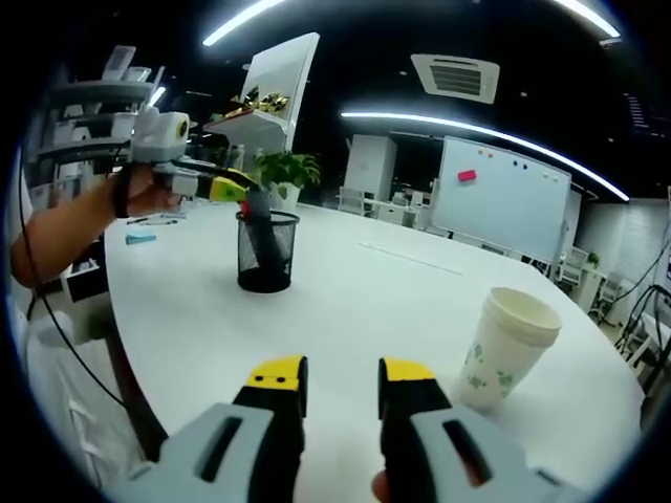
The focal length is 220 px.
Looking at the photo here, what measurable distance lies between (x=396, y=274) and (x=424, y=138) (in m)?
6.037

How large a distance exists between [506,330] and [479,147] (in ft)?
4.491

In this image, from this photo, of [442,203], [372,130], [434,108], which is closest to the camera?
[442,203]

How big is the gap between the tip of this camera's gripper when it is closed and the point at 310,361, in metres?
0.080

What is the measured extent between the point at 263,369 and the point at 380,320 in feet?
0.658

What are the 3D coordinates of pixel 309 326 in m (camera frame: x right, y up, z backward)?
(-0.038, -0.082, -0.230)

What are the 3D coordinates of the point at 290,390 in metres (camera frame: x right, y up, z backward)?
(-0.021, -0.053, -0.071)

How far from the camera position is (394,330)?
0.247 metres

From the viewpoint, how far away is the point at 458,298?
361 millimetres

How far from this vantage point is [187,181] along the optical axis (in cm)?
20.1

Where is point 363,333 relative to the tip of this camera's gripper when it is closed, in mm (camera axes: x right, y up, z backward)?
(9, -36, -106)

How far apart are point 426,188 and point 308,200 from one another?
3153 millimetres

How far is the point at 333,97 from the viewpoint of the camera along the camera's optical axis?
3495mm

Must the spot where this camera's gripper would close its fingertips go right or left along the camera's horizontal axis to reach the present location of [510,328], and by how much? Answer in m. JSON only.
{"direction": "right", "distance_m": 0.096}

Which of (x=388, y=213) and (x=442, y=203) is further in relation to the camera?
(x=388, y=213)

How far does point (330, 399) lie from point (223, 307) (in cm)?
16.4

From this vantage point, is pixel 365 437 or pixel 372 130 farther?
pixel 372 130

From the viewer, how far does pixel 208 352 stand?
0.155 metres

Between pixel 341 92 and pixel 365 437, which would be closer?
pixel 365 437

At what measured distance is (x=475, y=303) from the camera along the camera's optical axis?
0.349m

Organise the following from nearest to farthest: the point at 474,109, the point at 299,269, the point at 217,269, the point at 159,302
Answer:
the point at 159,302 < the point at 217,269 < the point at 299,269 < the point at 474,109

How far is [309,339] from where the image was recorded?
0.691 feet

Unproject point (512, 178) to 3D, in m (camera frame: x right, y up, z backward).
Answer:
(0.992, 0.435, -0.980)

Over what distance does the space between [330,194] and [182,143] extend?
18.180 feet

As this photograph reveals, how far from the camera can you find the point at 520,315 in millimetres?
141

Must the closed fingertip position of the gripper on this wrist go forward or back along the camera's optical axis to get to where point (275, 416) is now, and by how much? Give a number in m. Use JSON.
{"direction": "back", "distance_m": 0.075}

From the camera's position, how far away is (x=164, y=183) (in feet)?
0.656
